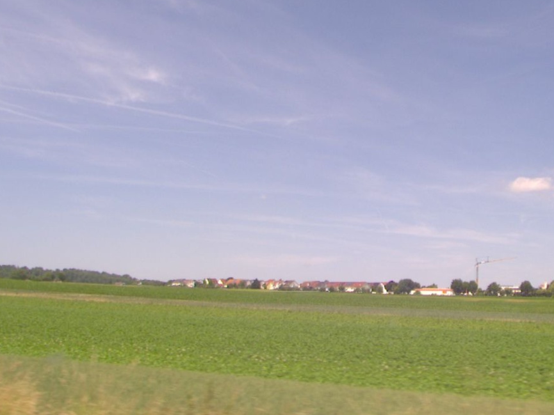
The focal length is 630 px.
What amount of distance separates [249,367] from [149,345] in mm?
9299

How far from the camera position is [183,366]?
23947 millimetres

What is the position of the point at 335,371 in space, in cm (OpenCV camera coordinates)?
(207, 554, 2174)

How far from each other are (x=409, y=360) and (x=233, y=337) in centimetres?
1424

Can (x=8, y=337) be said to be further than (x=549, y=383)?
Yes

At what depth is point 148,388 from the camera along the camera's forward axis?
15.8m

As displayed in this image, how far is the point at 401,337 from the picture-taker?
1541 inches

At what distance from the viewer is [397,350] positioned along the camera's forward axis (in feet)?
99.6

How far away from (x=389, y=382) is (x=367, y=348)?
11.7 m

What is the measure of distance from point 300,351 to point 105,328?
56.2 ft

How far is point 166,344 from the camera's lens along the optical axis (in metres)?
32.5

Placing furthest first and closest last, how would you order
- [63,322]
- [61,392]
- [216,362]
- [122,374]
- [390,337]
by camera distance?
[63,322] > [390,337] > [216,362] > [122,374] > [61,392]

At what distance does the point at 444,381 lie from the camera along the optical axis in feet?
64.8

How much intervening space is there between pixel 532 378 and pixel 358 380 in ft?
20.0

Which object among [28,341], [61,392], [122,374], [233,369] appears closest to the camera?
[61,392]

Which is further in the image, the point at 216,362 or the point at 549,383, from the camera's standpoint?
the point at 216,362

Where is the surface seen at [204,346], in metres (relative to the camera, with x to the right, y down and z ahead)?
(-3.63, 6.79, 32.43)

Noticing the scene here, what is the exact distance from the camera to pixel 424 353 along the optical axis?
29469mm

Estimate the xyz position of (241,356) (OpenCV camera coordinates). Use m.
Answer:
(-1.49, 6.15, 27.08)

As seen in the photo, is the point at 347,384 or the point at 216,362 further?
the point at 216,362

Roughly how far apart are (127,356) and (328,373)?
930 centimetres

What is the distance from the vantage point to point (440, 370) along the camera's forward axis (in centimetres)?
2267

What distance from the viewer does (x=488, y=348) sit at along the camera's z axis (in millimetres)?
32322
